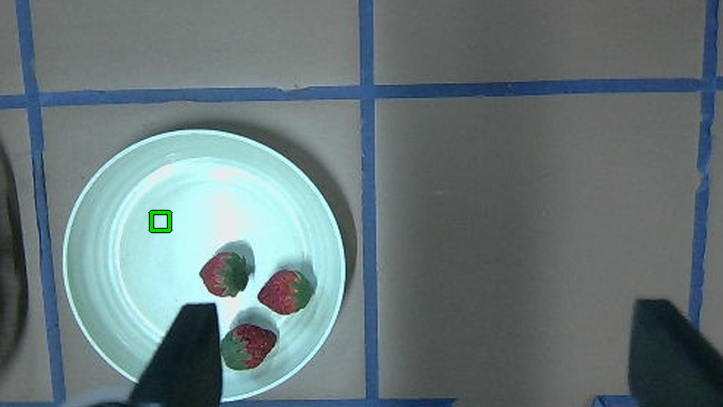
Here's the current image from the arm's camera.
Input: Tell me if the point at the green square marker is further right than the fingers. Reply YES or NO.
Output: NO
